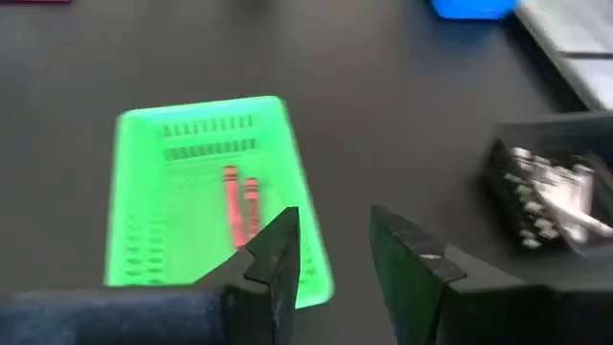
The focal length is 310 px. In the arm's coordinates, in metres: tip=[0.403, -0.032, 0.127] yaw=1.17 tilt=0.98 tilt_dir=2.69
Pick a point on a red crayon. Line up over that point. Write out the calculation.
Red crayon: pixel (231, 172)
Where the gripper would land: (314, 284)
Offset right in the image ≈ -0.063 m
Offset up in the image ≈ 0.099 m
Image right, in the arm's axes = (cos(yaw), sin(yaw)) = (cos(1.17), sin(1.17)) = (0.390, 0.921)
Image up, in the arm's axes = (-sin(yaw), cos(yaw)) = (-0.921, 0.390)
Move = offset right × image right + offset up × image up = -0.063 × (0.390, 0.921) + 0.099 × (-0.921, 0.390) = (-0.116, -0.019) m
New position = tip + move = (0.403, -0.032) + (-0.116, -0.019) = (0.287, -0.051) m
Length of the move = √((-0.116)² + (-0.019)²) = 0.118 m
Lined up to begin with (within 0.02 m)? 0.118 ≥ 0.02, so no
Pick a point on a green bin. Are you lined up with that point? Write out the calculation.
Green bin: pixel (179, 140)
Where the gripper would land: (314, 284)
Offset right in the image ≈ -0.102 m
Offset up in the image ≈ 0.110 m
Image right, in the arm's axes = (cos(yaw), sin(yaw)) = (cos(1.17), sin(1.17)) = (0.390, 0.921)
Image up, in the arm's axes = (-sin(yaw), cos(yaw)) = (-0.921, 0.390)
Move = offset right × image right + offset up × image up = -0.102 × (0.390, 0.921) + 0.110 × (-0.921, 0.390) = (-0.141, -0.051) m
New position = tip + move = (0.403, -0.032) + (-0.141, -0.051) = (0.262, -0.083) m
Length of the move = √((-0.141)² + (-0.051)²) = 0.150 m
Lined up (within 0.02 m)? 0.150 ≥ 0.02, so no
